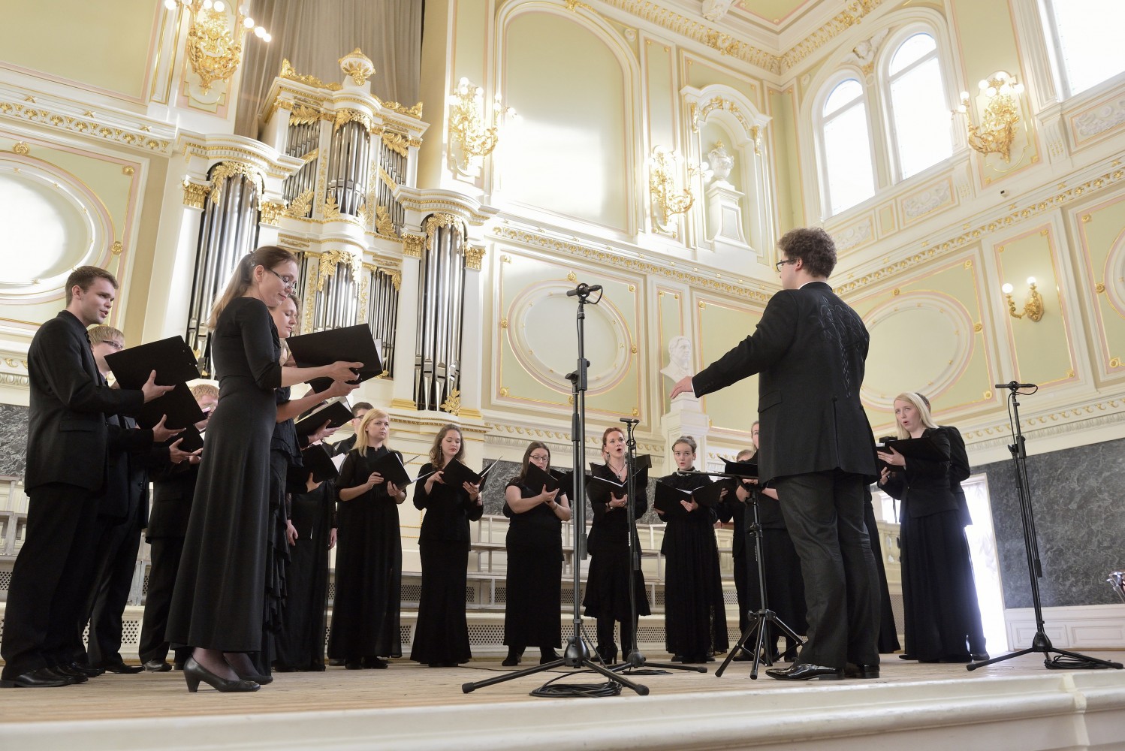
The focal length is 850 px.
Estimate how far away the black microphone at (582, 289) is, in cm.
309.6
